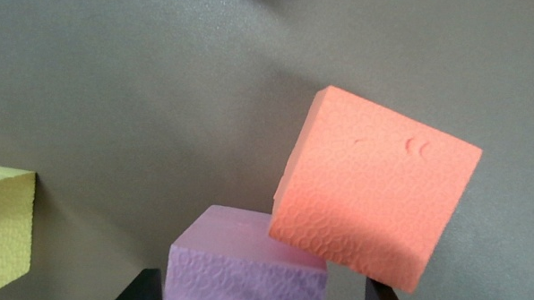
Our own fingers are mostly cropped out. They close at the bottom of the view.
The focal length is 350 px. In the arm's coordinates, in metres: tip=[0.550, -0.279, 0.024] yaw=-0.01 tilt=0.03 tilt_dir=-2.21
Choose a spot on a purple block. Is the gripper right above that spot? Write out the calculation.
Purple block: pixel (244, 293)
Where the gripper would land: (264, 290)
Offset right in the picture ≈ -0.004 m
Offset up in the picture ≈ 0.016 m
Picture right, in the arm's axes = (cos(yaw), sin(yaw)) = (cos(-0.01), sin(-0.01)) = (1.000, -0.010)
Picture up, in the arm's axes = (-sin(yaw), cos(yaw)) = (0.010, 1.000)
Move = offset right × picture right + offset up × picture up = -0.004 × (1.000, -0.010) + 0.016 × (0.010, 1.000) = (-0.004, 0.016) m
Goal = tip + move = (0.550, -0.279) + (-0.004, 0.016) = (0.546, -0.263) m
Distance to move = √((-0.004)² + 0.016²) = 0.016 m
Lined up (within 0.02 m)? 0.016 < 0.02, so yes
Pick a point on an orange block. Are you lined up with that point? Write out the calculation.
Orange block: pixel (374, 182)
Where the gripper would land: (264, 290)
Offset right in the picture ≈ 0.043 m
Offset up in the picture ≈ 0.057 m
Picture right, in the arm's axes = (cos(yaw), sin(yaw)) = (cos(-0.01), sin(-0.01)) = (1.000, -0.010)
Picture up, in the arm's axes = (-sin(yaw), cos(yaw)) = (0.010, 1.000)
Move = offset right × picture right + offset up × picture up = 0.043 × (1.000, -0.010) + 0.057 × (0.010, 1.000) = (0.044, 0.057) m
Goal = tip + move = (0.550, -0.279) + (0.044, 0.057) = (0.594, -0.222) m
Distance to move = √(0.044² + 0.057²) = 0.072 m
Lined up (within 0.02 m)? 0.072 ≥ 0.02, so no
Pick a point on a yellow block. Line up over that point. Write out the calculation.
Yellow block: pixel (15, 184)
Where the gripper would land: (264, 290)
Offset right in the picture ≈ -0.129 m
Offset up in the picture ≈ 0.050 m
Picture right, in the arm's axes = (cos(yaw), sin(yaw)) = (cos(-0.01), sin(-0.01)) = (1.000, -0.010)
Picture up, in the arm's axes = (-sin(yaw), cos(yaw)) = (0.010, 1.000)
Move = offset right × picture right + offset up × picture up = -0.129 × (1.000, -0.010) + 0.050 × (0.010, 1.000) = (-0.129, 0.051) m
Goal = tip + move = (0.550, -0.279) + (-0.129, 0.051) = (0.421, -0.228) m
Distance to move = √((-0.129)² + 0.051²) = 0.139 m
Already lined up (within 0.02 m)? 0.139 ≥ 0.02, so no
